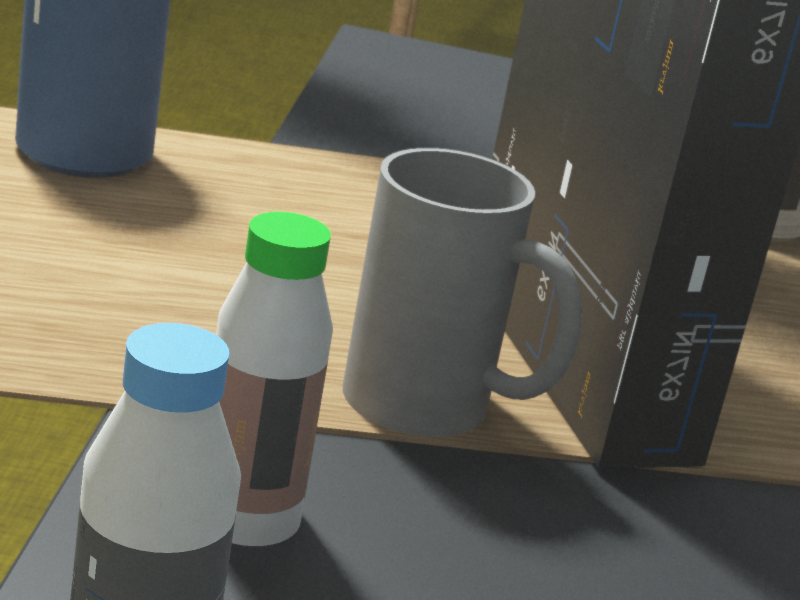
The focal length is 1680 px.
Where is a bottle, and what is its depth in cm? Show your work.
Pixel: (276, 370)
Edge pixels: (274, 212), (274, 543)
Apparent span = 543 − 212 = 331 px
Real span ≈ 13.0 cm
Depth = focal length × real span / apparent span = 1680 × 13.0 / 331 = 66.0 cm
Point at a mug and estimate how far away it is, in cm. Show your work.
Pixel: (448, 294)
Edge pixels: (447, 435), (495, 161)
Apparent span = √((495 − 447)² + (435 − 161)²) = 278 px
Real span ≈ 12.3 cm
Depth = focal length × real span / apparent span = 1680 × 12.3 / 278 = 74.3 cm
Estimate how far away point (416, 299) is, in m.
0.71
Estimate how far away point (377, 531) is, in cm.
67.0
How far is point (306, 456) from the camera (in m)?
0.64
